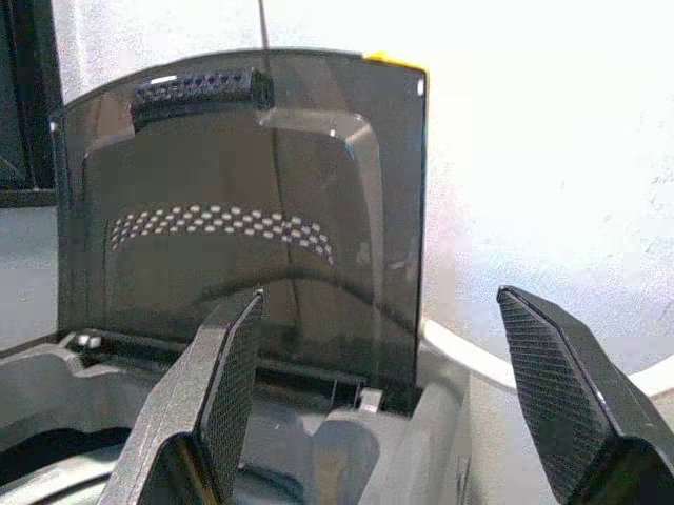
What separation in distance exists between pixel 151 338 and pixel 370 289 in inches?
10.50

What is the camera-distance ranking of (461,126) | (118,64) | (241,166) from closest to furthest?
(241,166) < (461,126) < (118,64)

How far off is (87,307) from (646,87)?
63.7cm

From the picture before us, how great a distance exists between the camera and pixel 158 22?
2.006 ft

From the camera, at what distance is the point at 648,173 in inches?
16.48

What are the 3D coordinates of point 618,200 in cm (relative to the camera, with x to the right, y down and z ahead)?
(28.9, -4.4, 43.2)

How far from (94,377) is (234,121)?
0.31 m

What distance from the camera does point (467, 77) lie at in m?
0.47

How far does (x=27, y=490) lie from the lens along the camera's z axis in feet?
1.44

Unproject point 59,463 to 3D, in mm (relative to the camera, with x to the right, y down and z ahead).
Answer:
(-307, 243, 462)

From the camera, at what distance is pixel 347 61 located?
13.61 inches

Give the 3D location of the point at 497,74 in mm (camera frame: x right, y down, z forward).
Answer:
(175, -186, 461)

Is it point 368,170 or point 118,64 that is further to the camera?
point 118,64

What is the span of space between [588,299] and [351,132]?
1.053 feet

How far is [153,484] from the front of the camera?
0.206ft

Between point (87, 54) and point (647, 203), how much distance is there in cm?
78.5

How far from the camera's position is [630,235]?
43.2 cm

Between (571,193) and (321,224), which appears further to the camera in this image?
(571,193)

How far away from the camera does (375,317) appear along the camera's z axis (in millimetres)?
346

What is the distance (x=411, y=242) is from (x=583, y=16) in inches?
12.27

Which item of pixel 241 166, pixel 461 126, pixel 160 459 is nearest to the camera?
pixel 160 459

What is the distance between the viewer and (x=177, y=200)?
0.44 metres

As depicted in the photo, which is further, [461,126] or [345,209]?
[461,126]
